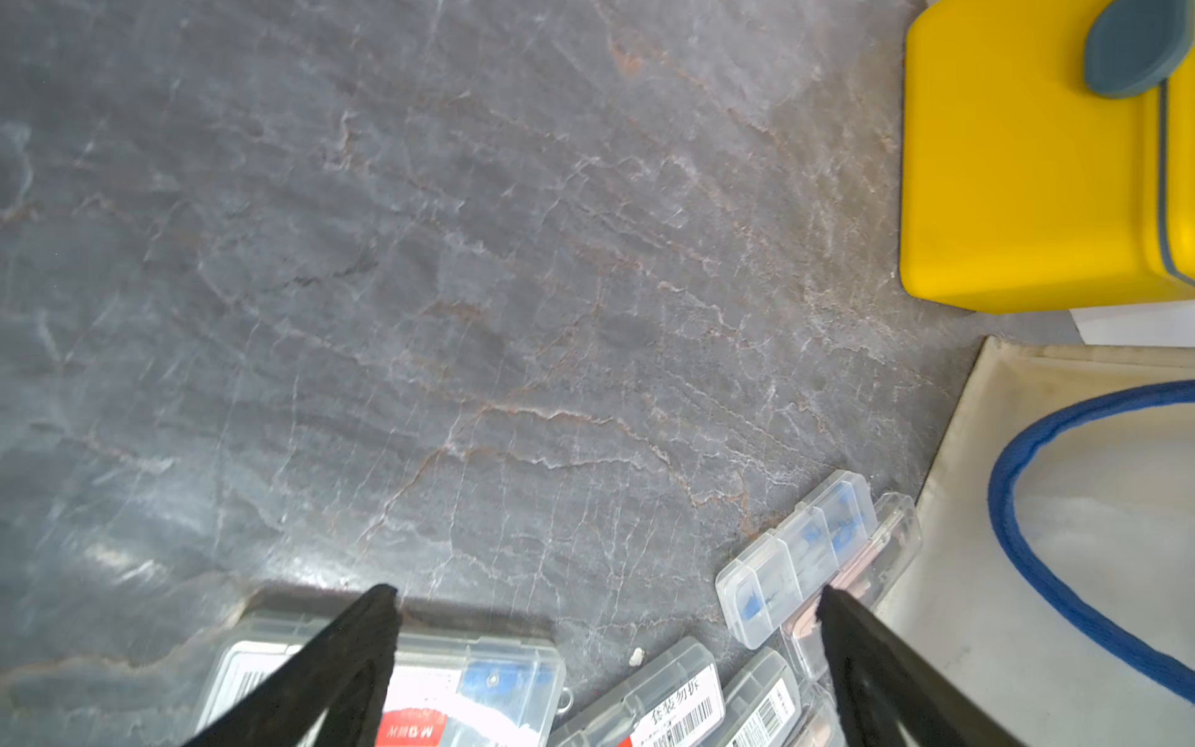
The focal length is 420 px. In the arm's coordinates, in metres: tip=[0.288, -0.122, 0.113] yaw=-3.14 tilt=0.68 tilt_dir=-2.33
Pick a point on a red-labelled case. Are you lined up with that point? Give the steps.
Red-labelled case: pixel (453, 705)
Spot straight below the gripper: (496, 491)
Offset right in the picture ≈ -0.021 m
Offset up in the picture ≈ -0.070 m
Picture right, in the arm's axes = (cos(yaw), sin(yaw)) = (cos(-3.14), sin(-3.14)) = (-1.000, -0.002)
Picture up, in the arm's axes = (-sin(yaw), cos(yaw)) = (0.002, -1.000)
Move = offset right * picture right + offset up * picture up = -0.021 * (-1.000, -0.002) + (-0.070) * (0.002, -1.000) = (0.021, 0.070) m
Goal = tip + move = (0.288, -0.122) + (0.021, 0.070) = (0.309, -0.052) m
Length of the move = sqrt(0.021^2 + 0.070^2) = 0.073 m
Lined up (within 0.02 m)? 0.073 >= 0.02, so no
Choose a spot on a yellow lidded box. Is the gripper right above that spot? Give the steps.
Yellow lidded box: pixel (1021, 162)
Spot straight below the gripper: (496, 491)
Offset right in the picture ≈ 0.287 m
Offset up in the picture ≈ 0.165 m
Picture right, in the arm's axes = (cos(yaw), sin(yaw)) = (cos(-3.14), sin(-3.14)) = (-1.000, -0.002)
Picture up, in the arm's axes = (-sin(yaw), cos(yaw)) = (0.002, -1.000)
Move = offset right * picture right + offset up * picture up = 0.287 * (-1.000, -0.002) + 0.165 * (0.002, -1.000) = (-0.287, -0.166) m
Goal = tip + move = (0.288, -0.122) + (-0.287, -0.166) = (0.001, -0.288) m
Length of the move = sqrt((-0.287)^2 + (-0.166)^2) = 0.332 m
Lined up (within 0.02 m)? 0.332 >= 0.02, so no
